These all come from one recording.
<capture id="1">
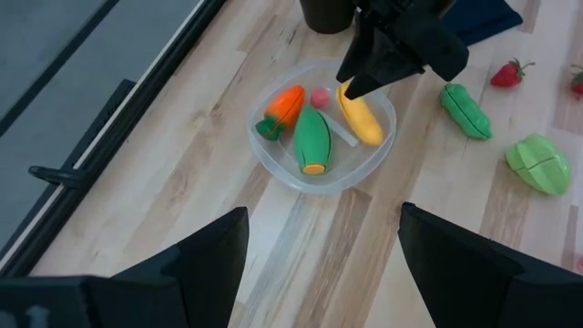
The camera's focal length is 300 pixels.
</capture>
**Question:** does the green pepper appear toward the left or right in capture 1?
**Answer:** right

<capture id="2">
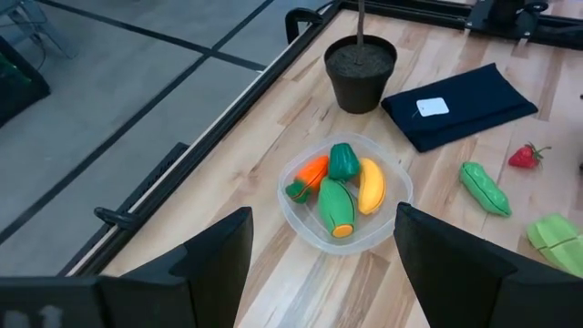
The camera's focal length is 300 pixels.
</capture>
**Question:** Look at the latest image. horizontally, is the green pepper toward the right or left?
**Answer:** right

